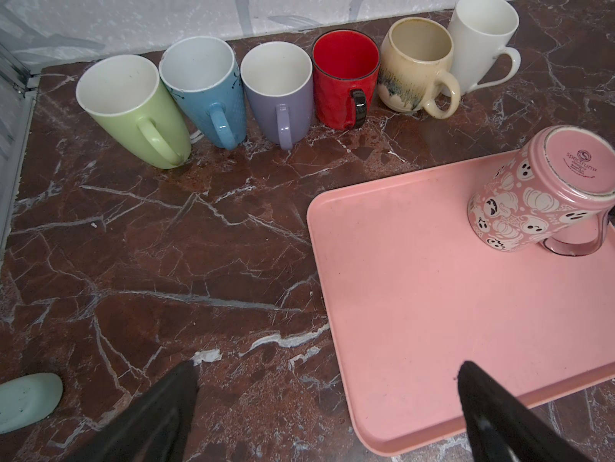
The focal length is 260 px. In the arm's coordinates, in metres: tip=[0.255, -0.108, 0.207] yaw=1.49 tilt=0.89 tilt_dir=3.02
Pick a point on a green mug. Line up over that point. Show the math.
Green mug: pixel (122, 95)
Going straight down, the gripper lands at: (322, 362)
Error right in the picture: about -0.238 m
Error up in the picture: about 0.269 m
Picture right, in the arm's axes = (cos(yaw), sin(yaw)) = (cos(1.49), sin(1.49)) = (0.081, 0.997)
Picture up, in the arm's axes = (-sin(yaw), cos(yaw)) = (-0.997, 0.081)
Move = error right * picture right + error up * picture up = -0.238 * (0.081, 0.997) + 0.269 * (-0.997, 0.081) = (-0.287, -0.215) m
Goal = tip + move = (0.255, -0.108) + (-0.287, -0.215) = (-0.032, -0.323) m
Distance to move = sqrt((-0.287)^2 + (-0.215)^2) = 0.359 m
Already lined up (within 0.02 m)? 0.359 >= 0.02, so no
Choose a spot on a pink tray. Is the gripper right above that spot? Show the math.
Pink tray: pixel (558, 323)
Going straight down, the gripper lands at: (322, 362)
Error right in the picture: about 0.271 m
Error up in the picture: about 0.036 m
Picture right, in the arm's axes = (cos(yaw), sin(yaw)) = (cos(1.49), sin(1.49)) = (0.081, 0.997)
Picture up, in the arm's axes = (-sin(yaw), cos(yaw)) = (-0.997, 0.081)
Move = error right * picture right + error up * picture up = 0.271 * (0.081, 0.997) + 0.036 * (-0.997, 0.081) = (-0.014, 0.273) m
Goal = tip + move = (0.255, -0.108) + (-0.014, 0.273) = (0.241, 0.165) m
Distance to move = sqrt((-0.014)^2 + 0.273^2) = 0.273 m
Lined up (within 0.02 m)? 0.273 >= 0.02, so no
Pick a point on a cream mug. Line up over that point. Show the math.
Cream mug: pixel (417, 47)
Going straight down, the gripper lands at: (322, 362)
Error right in the picture: about 0.134 m
Error up in the picture: about 0.383 m
Picture right, in the arm's axes = (cos(yaw), sin(yaw)) = (cos(1.49), sin(1.49)) = (0.081, 0.997)
Picture up, in the arm's axes = (-sin(yaw), cos(yaw)) = (-0.997, 0.081)
Move = error right * picture right + error up * picture up = 0.134 * (0.081, 0.997) + 0.383 * (-0.997, 0.081) = (-0.371, 0.165) m
Goal = tip + move = (0.255, -0.108) + (-0.371, 0.165) = (-0.116, 0.057) m
Distance to move = sqrt((-0.371)^2 + 0.165^2) = 0.406 m
Already lined up (within 0.02 m)? 0.406 >= 0.02, so no
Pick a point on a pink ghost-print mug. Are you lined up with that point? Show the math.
Pink ghost-print mug: pixel (560, 183)
Going straight down, the gripper lands at: (322, 362)
Error right in the picture: about 0.201 m
Error up in the picture: about 0.130 m
Picture right, in the arm's axes = (cos(yaw), sin(yaw)) = (cos(1.49), sin(1.49)) = (0.081, 0.997)
Picture up, in the arm's axes = (-sin(yaw), cos(yaw)) = (-0.997, 0.081)
Move = error right * picture right + error up * picture up = 0.201 * (0.081, 0.997) + 0.130 * (-0.997, 0.081) = (-0.113, 0.211) m
Goal = tip + move = (0.255, -0.108) + (-0.113, 0.211) = (0.142, 0.103) m
Distance to move = sqrt((-0.113)^2 + 0.211^2) = 0.239 m
Lined up (within 0.02 m)? 0.239 >= 0.02, so no
